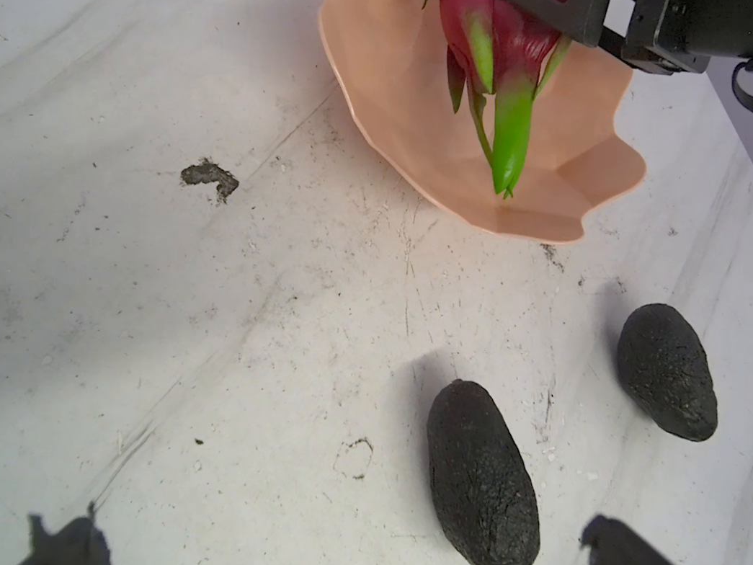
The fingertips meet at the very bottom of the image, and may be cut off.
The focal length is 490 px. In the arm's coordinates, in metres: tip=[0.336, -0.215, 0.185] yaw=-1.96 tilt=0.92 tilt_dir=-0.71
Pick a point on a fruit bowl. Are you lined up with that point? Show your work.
Fruit bowl: pixel (385, 42)
Going straight down, the gripper lands at: (225, 507)
Offset right in the picture ~ 0.070 m
Offset up in the picture ~ 0.260 m
Picture right, in the arm's axes = (cos(yaw), sin(yaw)) = (cos(-1.96), sin(-1.96)) = (-0.379, -0.925)
Picture up, in the arm's axes = (-sin(yaw), cos(yaw)) = (0.925, -0.379)
Move = offset right * picture right + offset up * picture up = 0.070 * (-0.379, -0.925) + 0.260 * (0.925, -0.379) = (0.214, -0.163) m
New position = tip + move = (0.336, -0.215) + (0.214, -0.163) = (0.550, -0.378) m
Distance to move = sqrt(0.214**2 + (-0.163)**2) = 0.269 m
Lined up (within 0.02 m)? 0.269 >= 0.02, so no
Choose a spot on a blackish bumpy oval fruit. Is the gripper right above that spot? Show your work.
Blackish bumpy oval fruit: pixel (480, 483)
Going straight down, the gripper lands at: (225, 507)
Offset right in the picture ~ 0.119 m
Offset up in the picture ~ 0.010 m
Picture right, in the arm's axes = (cos(yaw), sin(yaw)) = (cos(-1.96), sin(-1.96)) = (-0.379, -0.925)
Picture up, in the arm's axes = (-sin(yaw), cos(yaw)) = (0.925, -0.379)
Move = offset right * picture right + offset up * picture up = 0.119 * (-0.379, -0.925) + 0.010 * (0.925, -0.379) = (-0.036, -0.114) m
New position = tip + move = (0.336, -0.215) + (-0.036, -0.114) = (0.300, -0.329) m
Distance to move = sqrt((-0.036)**2 + (-0.114)**2) = 0.120 m
Lined up (within 0.02 m)? 0.120 >= 0.02, so no
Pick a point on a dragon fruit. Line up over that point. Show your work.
Dragon fruit: pixel (500, 42)
Going straight down, the gripper lands at: (225, 507)
Offset right in the picture ~ 0.102 m
Offset up in the picture ~ 0.208 m
Picture right, in the arm's axes = (cos(yaw), sin(yaw)) = (cos(-1.96), sin(-1.96)) = (-0.379, -0.925)
Picture up, in the arm's axes = (-sin(yaw), cos(yaw)) = (0.925, -0.379)
Move = offset right * picture right + offset up * picture up = 0.102 * (-0.379, -0.925) + 0.208 * (0.925, -0.379) = (0.154, -0.173) m
New position = tip + move = (0.336, -0.215) + (0.154, -0.173) = (0.490, -0.388) m
Distance to move = sqrt(0.154**2 + (-0.173)**2) = 0.232 m
Lined up to begin with (within 0.02 m)? 0.232 >= 0.02, so no
